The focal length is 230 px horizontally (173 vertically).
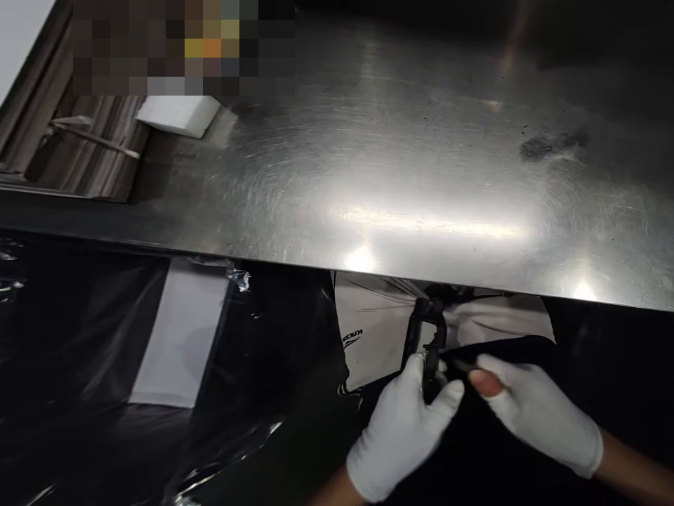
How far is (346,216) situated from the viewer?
0.893ft

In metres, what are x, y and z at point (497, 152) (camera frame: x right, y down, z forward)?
(0.167, -0.153, 0.211)

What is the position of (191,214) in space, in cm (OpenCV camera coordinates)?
(-14.0, -5.5, 33.9)

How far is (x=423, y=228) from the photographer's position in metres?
0.236

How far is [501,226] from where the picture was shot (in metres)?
0.202

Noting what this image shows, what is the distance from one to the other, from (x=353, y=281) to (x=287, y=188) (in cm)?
23.3

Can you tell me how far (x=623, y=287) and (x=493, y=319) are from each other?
217mm

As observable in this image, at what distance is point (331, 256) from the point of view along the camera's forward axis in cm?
27.6

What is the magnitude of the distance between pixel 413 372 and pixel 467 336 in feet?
0.426

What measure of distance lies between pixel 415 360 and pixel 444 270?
0.154m

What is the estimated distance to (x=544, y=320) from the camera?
32.6 centimetres

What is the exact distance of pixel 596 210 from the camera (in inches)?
6.34

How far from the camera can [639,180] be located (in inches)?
5.55

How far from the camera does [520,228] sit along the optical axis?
0.637 feet

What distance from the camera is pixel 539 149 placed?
0.627ft

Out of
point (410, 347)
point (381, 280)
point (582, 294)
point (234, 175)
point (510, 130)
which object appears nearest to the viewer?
point (582, 294)

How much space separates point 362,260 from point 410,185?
0.401ft

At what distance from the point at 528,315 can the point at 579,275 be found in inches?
8.90

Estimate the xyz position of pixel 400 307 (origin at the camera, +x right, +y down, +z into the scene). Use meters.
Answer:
(0.101, 0.125, 0.392)

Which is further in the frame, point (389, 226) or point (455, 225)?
point (389, 226)

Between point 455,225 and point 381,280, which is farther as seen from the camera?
point 381,280

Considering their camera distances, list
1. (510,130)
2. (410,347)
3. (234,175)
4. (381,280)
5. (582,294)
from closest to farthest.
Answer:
(582,294) → (510,130) → (234,175) → (410,347) → (381,280)

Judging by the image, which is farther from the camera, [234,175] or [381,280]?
[381,280]
